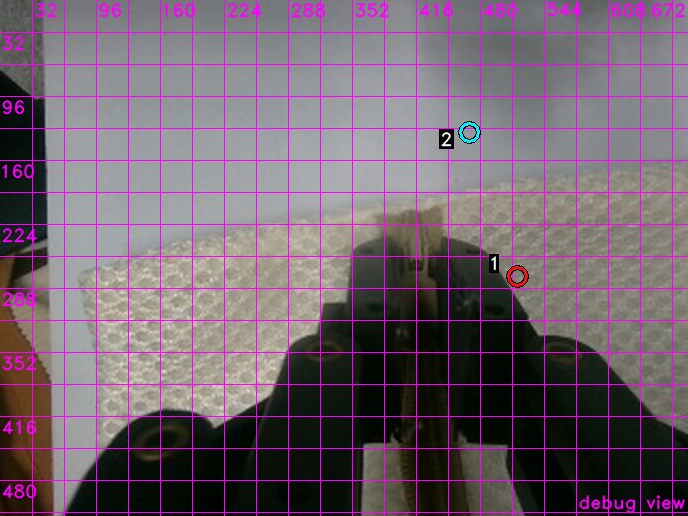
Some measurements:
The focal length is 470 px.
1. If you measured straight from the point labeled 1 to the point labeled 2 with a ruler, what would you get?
about 3.9 cm
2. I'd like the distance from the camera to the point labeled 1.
about 11.3 cm
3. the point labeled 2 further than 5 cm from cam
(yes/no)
yes
